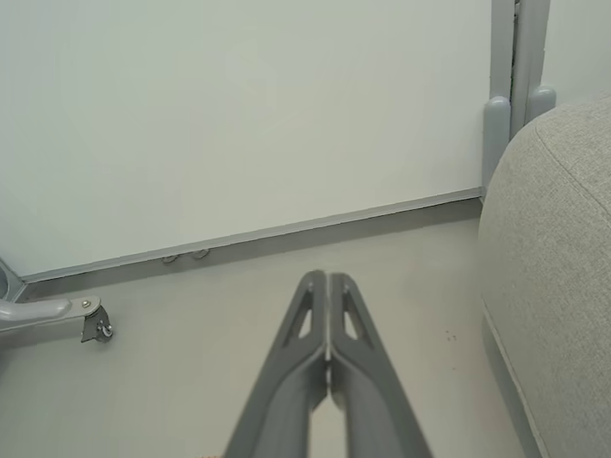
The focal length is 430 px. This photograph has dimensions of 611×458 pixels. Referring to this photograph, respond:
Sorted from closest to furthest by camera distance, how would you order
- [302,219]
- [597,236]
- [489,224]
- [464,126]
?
1. [597,236]
2. [489,224]
3. [464,126]
4. [302,219]

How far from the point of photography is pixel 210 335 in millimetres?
778

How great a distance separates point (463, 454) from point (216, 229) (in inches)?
23.72

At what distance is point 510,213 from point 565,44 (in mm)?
414

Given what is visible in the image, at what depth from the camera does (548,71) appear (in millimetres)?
683

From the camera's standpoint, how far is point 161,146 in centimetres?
76.7

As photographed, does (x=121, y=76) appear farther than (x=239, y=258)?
No

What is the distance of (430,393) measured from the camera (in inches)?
22.69

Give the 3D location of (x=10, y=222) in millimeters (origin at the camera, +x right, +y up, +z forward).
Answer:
(-596, 13, 869)

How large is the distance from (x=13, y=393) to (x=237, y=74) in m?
0.725

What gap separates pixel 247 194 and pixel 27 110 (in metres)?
0.385

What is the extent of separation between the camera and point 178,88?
27.78 inches

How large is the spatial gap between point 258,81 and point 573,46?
47.9 centimetres

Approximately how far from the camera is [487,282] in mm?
479

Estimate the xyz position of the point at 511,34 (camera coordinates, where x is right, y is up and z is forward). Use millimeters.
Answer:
(303, 286, 653)

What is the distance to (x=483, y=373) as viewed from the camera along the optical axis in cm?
57.9

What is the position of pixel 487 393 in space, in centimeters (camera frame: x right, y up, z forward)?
(24.9, -22.4, 55.3)

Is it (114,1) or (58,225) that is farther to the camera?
(58,225)

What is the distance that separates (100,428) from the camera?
26.52 inches

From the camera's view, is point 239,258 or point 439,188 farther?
point 239,258

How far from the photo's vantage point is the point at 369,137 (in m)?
0.749

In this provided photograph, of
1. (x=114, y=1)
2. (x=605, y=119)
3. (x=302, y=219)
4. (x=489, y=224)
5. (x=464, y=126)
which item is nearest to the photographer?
(x=605, y=119)

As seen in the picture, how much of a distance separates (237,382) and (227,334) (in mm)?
113
